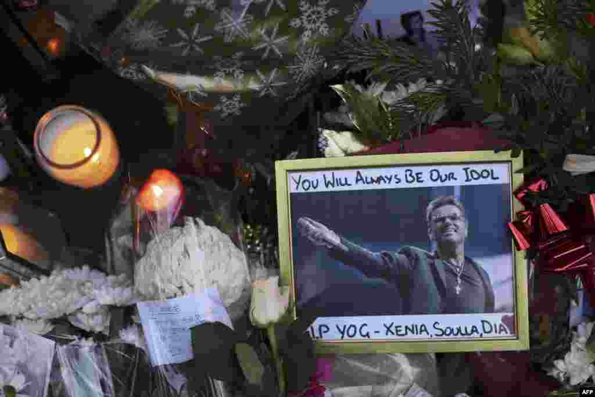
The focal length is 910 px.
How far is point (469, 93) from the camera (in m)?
0.924
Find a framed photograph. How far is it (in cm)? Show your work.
Pixel: (404, 250)
Edge pixels: (279, 225), (525, 275)
Size in the image = √((525 - 279)² + (275 - 225)²) = 251 px
Physical size ≈ 27.3 cm
Depth = focal length × physical size / size in the image = 910 × 27.3 / 251 = 99.0 cm
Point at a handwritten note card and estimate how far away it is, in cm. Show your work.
Pixel: (178, 324)
Edge pixels: (147, 344), (220, 297)
Size in the image = √((220 - 147)² + (344 - 297)²) = 87 px
Physical size ≈ 8.9 cm
Depth = focal length × physical size / size in the image = 910 × 8.9 / 87 = 93.1 cm
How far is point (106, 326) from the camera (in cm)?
100.0
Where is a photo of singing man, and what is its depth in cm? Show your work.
Pixel: (411, 264)
Edge pixels: (300, 269), (511, 266)
Size in the image = √((511 - 300)² + (269 - 266)²) = 211 px
Physical size ≈ 22.9 cm
Depth = focal length × physical size / size in the image = 910 × 22.9 / 211 = 98.8 cm
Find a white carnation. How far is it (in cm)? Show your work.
Pixel: (194, 266)
Edge pixels: (140, 258), (248, 274)
Size in the image = √((248 - 140)² + (274 - 258)²) = 109 px
Physical size ≈ 11.3 cm
Depth = focal length × physical size / size in the image = 910 × 11.3 / 109 = 94.3 cm
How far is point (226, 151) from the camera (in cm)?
106.4
